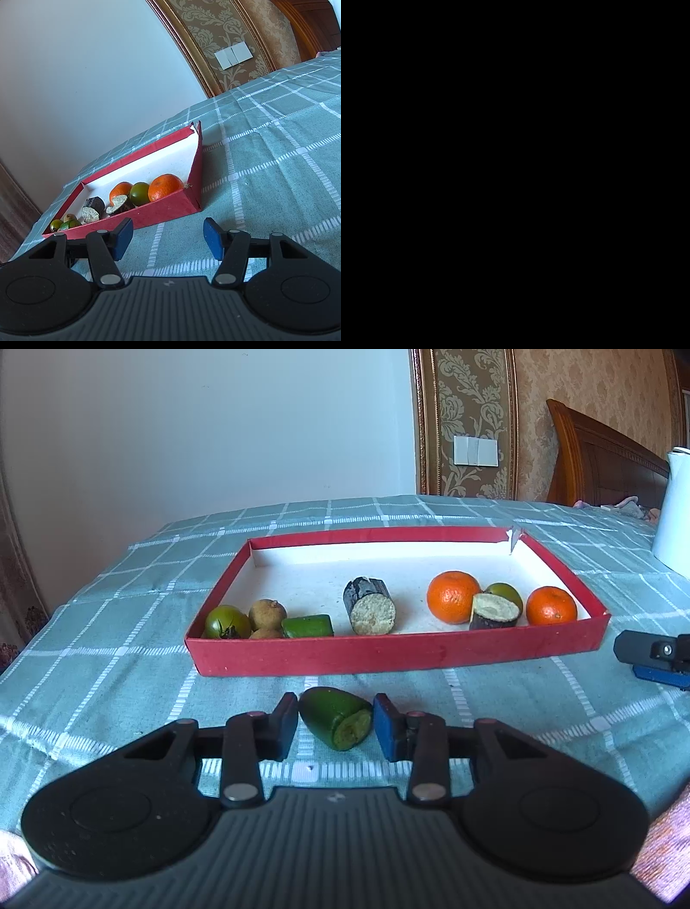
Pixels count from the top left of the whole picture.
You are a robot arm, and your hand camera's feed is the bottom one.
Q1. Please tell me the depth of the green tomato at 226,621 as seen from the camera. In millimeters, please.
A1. Around 215 millimeters.

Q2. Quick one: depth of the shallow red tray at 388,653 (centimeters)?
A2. Its depth is about 19.2 centimeters.

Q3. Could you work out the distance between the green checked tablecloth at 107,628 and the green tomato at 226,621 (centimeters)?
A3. It's about 18.0 centimeters.

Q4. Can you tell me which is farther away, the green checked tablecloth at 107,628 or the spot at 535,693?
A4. The green checked tablecloth at 107,628 sits farther back.

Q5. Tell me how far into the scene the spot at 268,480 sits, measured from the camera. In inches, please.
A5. Approximately 31.3 inches.

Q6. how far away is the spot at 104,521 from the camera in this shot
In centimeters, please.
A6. Roughly 71.1 centimeters from the viewpoint.

